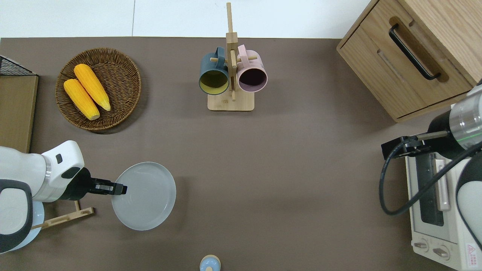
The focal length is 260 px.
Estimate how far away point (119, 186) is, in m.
0.618
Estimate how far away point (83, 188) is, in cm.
54.6
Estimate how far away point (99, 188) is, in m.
0.579
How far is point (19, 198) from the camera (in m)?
0.410
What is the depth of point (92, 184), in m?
0.563
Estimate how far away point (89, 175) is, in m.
0.562
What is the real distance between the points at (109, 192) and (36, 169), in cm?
15.2
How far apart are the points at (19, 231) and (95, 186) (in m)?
0.176
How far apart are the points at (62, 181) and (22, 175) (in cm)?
6.5
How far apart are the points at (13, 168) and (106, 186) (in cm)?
18.2
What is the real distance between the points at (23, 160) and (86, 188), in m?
0.134
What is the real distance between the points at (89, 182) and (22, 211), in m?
0.151
